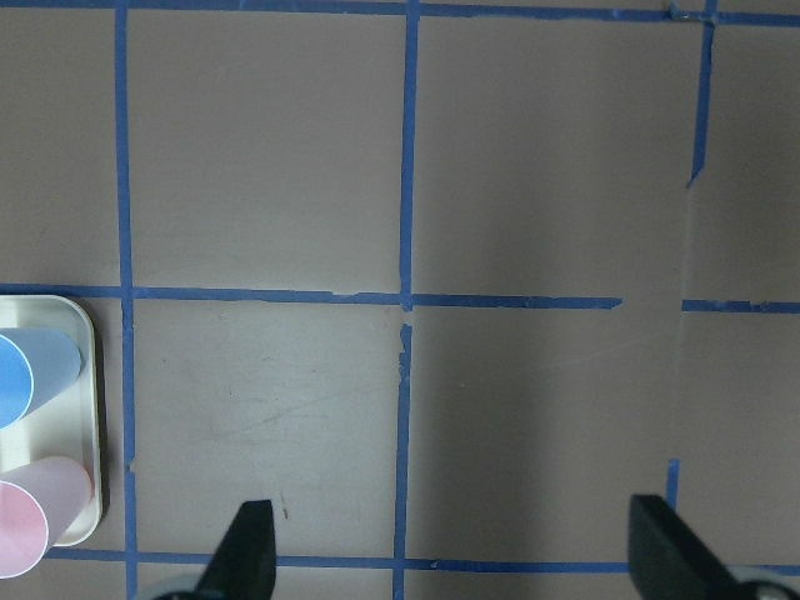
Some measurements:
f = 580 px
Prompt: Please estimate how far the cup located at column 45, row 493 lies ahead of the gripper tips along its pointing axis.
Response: around 26.8 centimetres

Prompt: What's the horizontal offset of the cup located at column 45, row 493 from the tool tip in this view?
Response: 28.9 centimetres to the left

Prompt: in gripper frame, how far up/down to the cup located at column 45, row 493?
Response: 12.0 centimetres down

